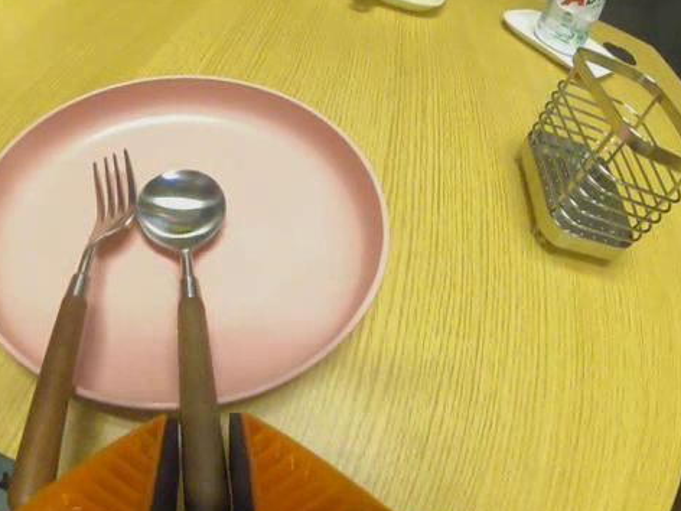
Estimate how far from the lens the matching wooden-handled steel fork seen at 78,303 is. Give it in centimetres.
The matching wooden-handled steel fork seen at 78,303 sits about 16.1cm away.
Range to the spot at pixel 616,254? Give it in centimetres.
Somewhere near 26.1cm.
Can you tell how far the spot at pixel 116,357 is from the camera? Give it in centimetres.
Roughly 17.8cm from the viewpoint.
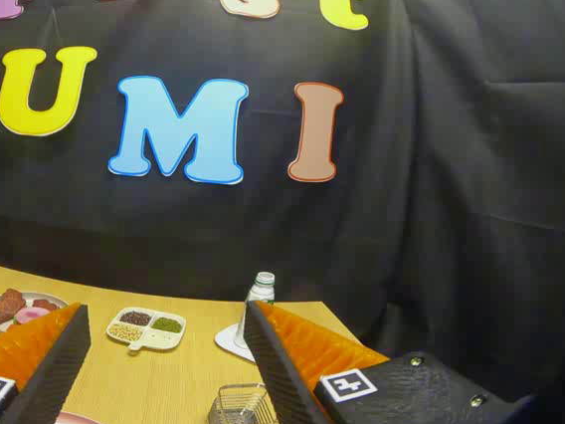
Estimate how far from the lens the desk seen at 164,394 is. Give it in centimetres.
The desk seen at 164,394 sits about 43.6cm away.
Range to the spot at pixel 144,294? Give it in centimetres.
Somewhere near 84.3cm.
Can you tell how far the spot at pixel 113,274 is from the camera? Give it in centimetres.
Roughly 81.4cm from the viewpoint.
